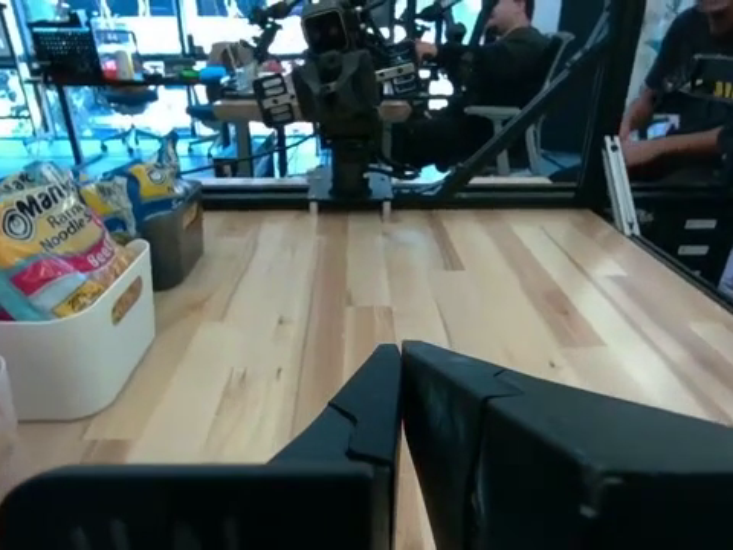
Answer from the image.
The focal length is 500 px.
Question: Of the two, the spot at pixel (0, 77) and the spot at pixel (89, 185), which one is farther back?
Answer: the spot at pixel (0, 77)

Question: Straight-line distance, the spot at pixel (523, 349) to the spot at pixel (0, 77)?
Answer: 453 centimetres

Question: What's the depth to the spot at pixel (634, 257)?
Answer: 59 centimetres

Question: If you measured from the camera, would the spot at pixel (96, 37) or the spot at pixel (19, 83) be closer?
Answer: the spot at pixel (96, 37)

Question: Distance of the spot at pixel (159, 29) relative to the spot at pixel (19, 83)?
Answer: 132 centimetres

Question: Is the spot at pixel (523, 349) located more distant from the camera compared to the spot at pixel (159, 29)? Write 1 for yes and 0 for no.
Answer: 0

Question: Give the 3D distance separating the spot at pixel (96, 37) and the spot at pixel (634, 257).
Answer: 356 centimetres

